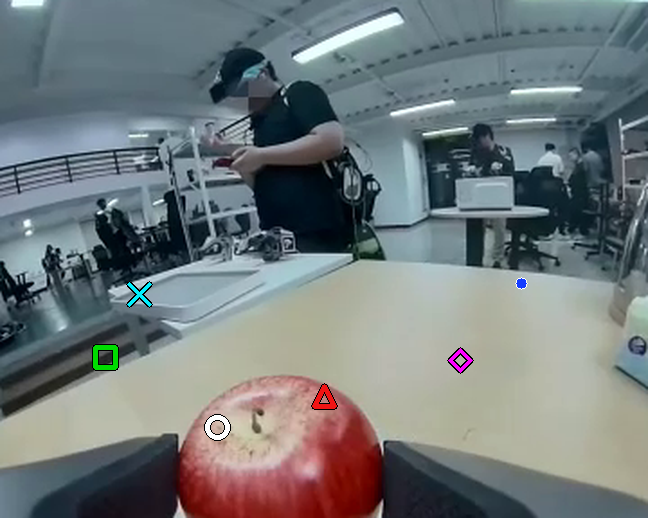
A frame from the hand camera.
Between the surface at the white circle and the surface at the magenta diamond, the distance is 28.5 cm.
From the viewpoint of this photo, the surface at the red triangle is 8.5 cm away.
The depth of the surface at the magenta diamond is 28.0 cm.
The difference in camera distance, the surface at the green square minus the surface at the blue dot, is 126.5 cm.
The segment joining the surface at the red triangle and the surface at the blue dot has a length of 54.7 cm.
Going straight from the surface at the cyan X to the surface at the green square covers 179.9 cm.
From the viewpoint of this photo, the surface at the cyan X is 68.9 cm away.
